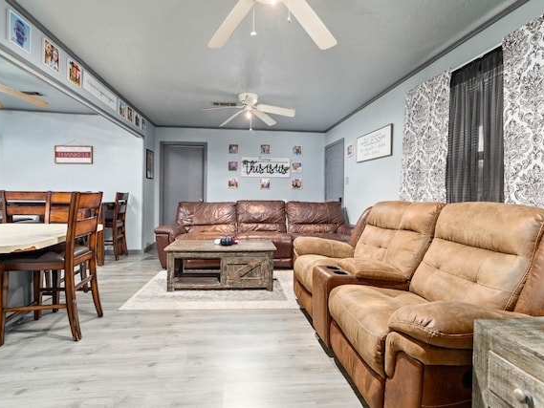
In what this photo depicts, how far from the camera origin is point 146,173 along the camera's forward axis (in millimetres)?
5289

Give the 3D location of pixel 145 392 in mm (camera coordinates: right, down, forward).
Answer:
(-658, 981, 1526)

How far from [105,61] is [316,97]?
261 centimetres

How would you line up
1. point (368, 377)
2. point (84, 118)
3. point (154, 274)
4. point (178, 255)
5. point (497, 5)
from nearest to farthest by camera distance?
point (368, 377) < point (497, 5) < point (178, 255) < point (154, 274) < point (84, 118)

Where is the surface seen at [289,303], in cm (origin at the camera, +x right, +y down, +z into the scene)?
(16, 96, 286)

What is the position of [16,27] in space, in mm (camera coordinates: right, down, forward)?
(-1889, -1309, 2143)

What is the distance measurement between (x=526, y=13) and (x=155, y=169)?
554 centimetres

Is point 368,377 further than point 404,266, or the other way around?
point 404,266

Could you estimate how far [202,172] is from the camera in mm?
6001

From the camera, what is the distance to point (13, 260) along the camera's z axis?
1.95 metres

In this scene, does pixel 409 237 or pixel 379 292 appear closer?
pixel 379 292

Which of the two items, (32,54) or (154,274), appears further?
(154,274)

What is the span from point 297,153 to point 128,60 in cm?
378

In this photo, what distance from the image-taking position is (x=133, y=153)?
16.5 feet

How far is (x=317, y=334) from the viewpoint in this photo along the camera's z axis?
215 cm

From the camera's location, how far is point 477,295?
146cm

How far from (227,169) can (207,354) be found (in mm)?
4435

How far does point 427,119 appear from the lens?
292 centimetres

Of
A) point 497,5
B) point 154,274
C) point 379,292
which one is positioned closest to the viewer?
point 379,292

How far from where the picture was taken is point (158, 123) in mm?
5619

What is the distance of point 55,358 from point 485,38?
3.78 m

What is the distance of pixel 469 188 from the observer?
2425mm

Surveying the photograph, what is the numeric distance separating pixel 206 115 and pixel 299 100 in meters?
1.67
